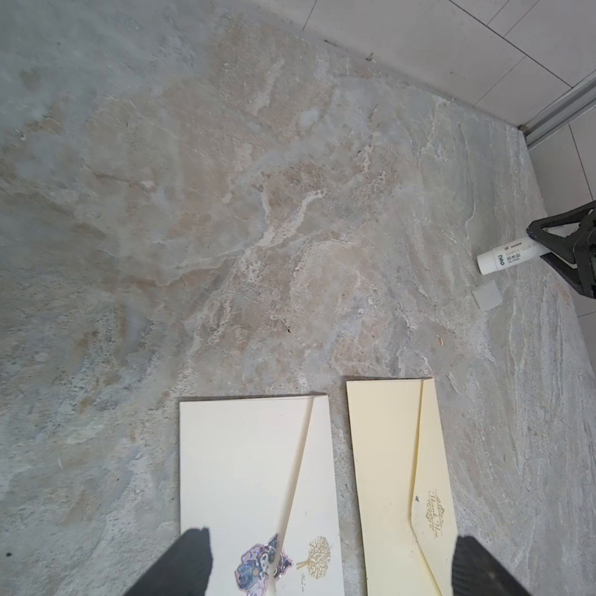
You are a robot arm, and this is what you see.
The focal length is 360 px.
Question: Sorting items by how far they are from the camera, farthest first, does the white glue stick at x=504, y=255 come after the white envelope at x=246, y=487?
Answer: no

Question: If the robot collected items in top-down order as shown in the photo, which of the white glue stick at x=504, y=255 or the yellow envelope at x=385, y=487 would be collected earlier?
Answer: the white glue stick

Question: If the small translucent cap at x=487, y=294 and the white envelope at x=246, y=487 were towed in a line straight toward the camera, would the small translucent cap at x=487, y=294 be in front?
Answer: no

Question: If a bug swapped left and right in a detector, which object would it wrongly call the left one, the yellow envelope at x=385, y=487 or the white envelope at x=246, y=487?
Answer: the yellow envelope

Question: If the small translucent cap at x=487, y=294 and the purple cartoon sticker at x=261, y=564 were towed in a line straight toward the camera, would the purple cartoon sticker at x=261, y=564 be in front?
Answer: yes

Question: In the camera's view, would moving the gripper a little to the right bring it sideways nearer to the white glue stick at x=504, y=255?
Answer: yes

